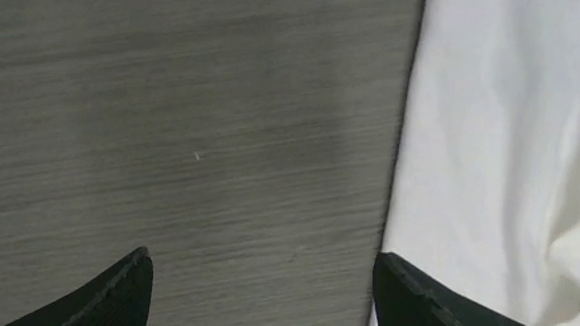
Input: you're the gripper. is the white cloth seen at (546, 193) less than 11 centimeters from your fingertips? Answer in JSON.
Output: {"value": false}
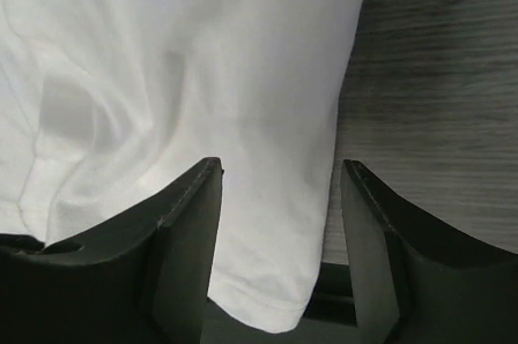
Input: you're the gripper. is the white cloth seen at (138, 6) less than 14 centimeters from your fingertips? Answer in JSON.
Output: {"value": true}
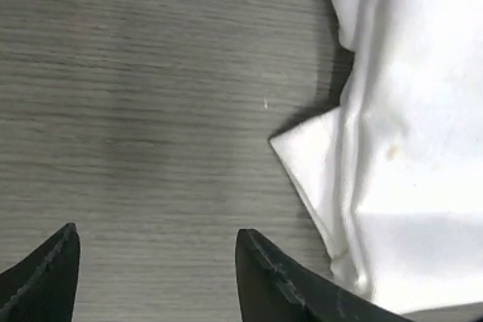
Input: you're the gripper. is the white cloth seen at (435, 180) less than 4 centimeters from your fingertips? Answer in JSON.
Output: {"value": false}
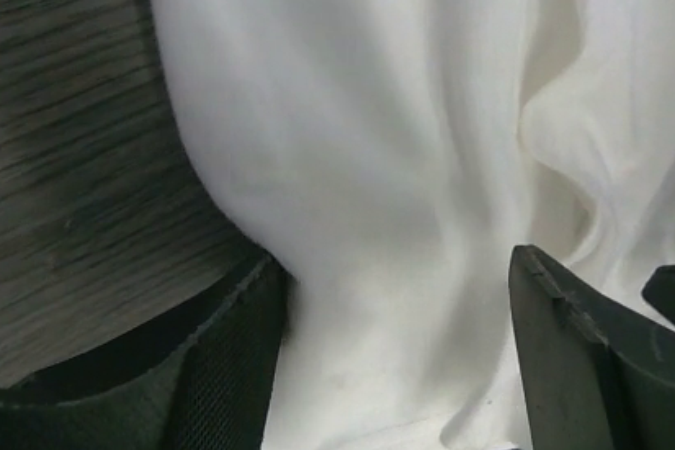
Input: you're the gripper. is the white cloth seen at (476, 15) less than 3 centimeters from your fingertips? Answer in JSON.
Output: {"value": false}
